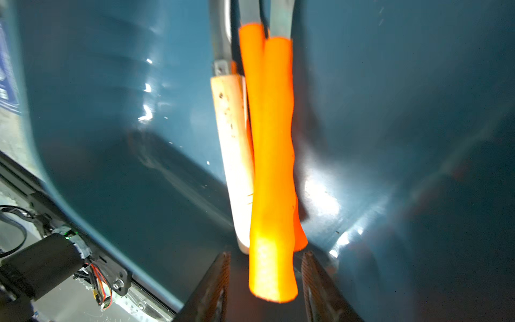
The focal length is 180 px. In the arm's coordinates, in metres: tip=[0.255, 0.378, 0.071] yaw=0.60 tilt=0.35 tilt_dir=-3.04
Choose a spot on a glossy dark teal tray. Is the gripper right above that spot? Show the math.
Glossy dark teal tray: at (97, 125)
Going straight down, the gripper lands at: (269, 246)
Gap right in the image ~ -0.150 m
Gap up in the image ~ 0.058 m
Image right, in the arm's axes = (cos(yaw), sin(yaw)) = (cos(0.60), sin(0.60)) = (0.825, 0.565)
Image up, in the arm's axes = (-sin(yaw), cos(yaw)) = (-0.565, 0.825)
Move = gap right * image right + gap up * image up = -0.150 * (0.825, 0.565) + 0.058 * (-0.565, 0.825) = (-0.157, -0.037) m
Target = tip + move = (0.255, 0.378) + (-0.157, -0.037) = (0.098, 0.341) m
Distance to move = sqrt((-0.157)**2 + (-0.037)**2) = 0.161 m
Lined up (within 0.02 m)? 0.161 >= 0.02, so no
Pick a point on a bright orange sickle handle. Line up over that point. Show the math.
Bright orange sickle handle: at (273, 181)
Going straight down, the gripper lands at: (269, 246)
Gap right in the image ~ -0.002 m
Gap up in the image ~ 0.033 m
Image right, in the arm's axes = (cos(yaw), sin(yaw)) = (cos(0.60), sin(0.60)) = (0.825, 0.565)
Image up, in the arm's axes = (-sin(yaw), cos(yaw)) = (-0.565, 0.825)
Move = gap right * image right + gap up * image up = -0.002 * (0.825, 0.565) + 0.033 * (-0.565, 0.825) = (-0.020, 0.026) m
Target = tip + move = (0.255, 0.378) + (-0.020, 0.026) = (0.235, 0.404) m
Distance to move = sqrt((-0.020)**2 + 0.026**2) = 0.033 m
Lined up to begin with (within 0.02 m)? 0.033 >= 0.02, so no
